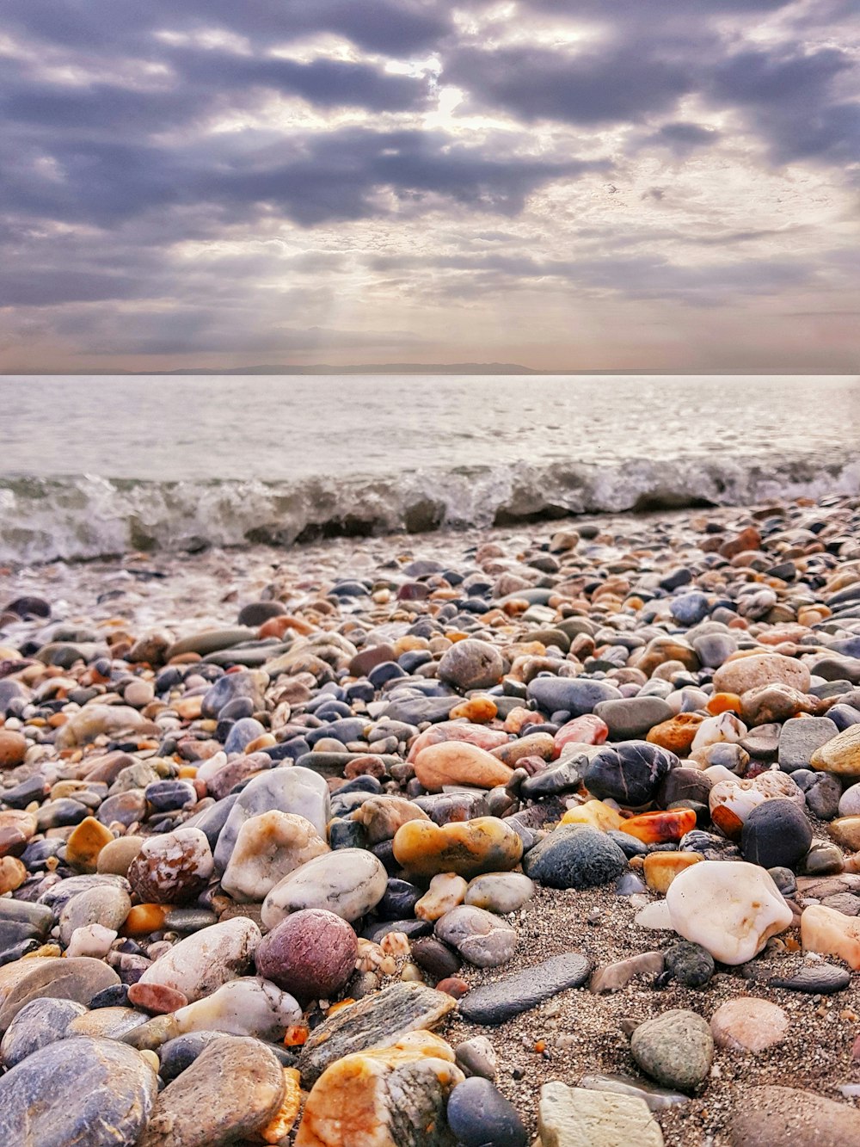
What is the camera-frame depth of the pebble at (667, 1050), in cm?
32.1
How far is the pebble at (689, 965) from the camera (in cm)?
36.7
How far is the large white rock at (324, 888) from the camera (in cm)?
44.2
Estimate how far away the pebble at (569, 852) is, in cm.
45.2
